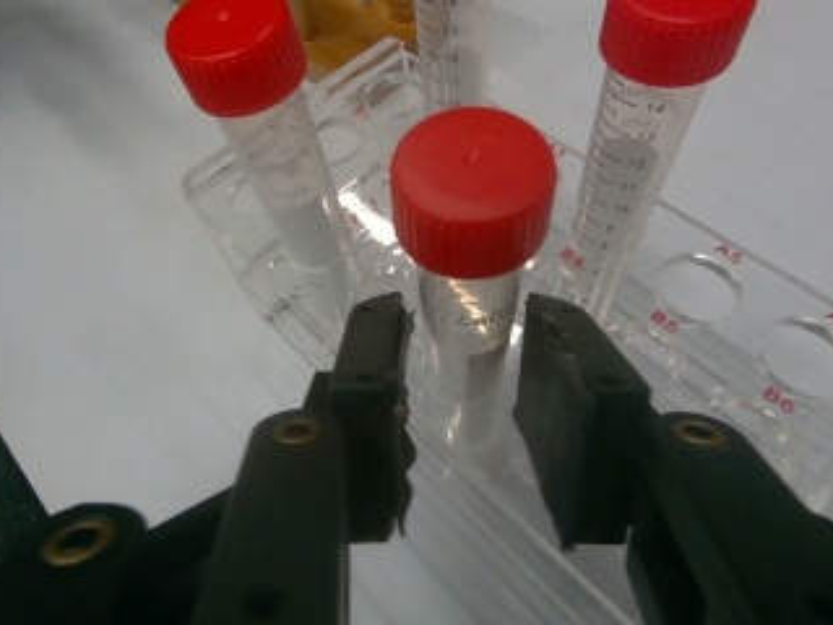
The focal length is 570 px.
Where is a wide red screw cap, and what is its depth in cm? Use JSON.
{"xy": [670, 40], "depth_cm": 8.1}
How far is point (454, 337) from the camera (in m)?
0.083
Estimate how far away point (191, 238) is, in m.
0.233
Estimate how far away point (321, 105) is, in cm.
15.9
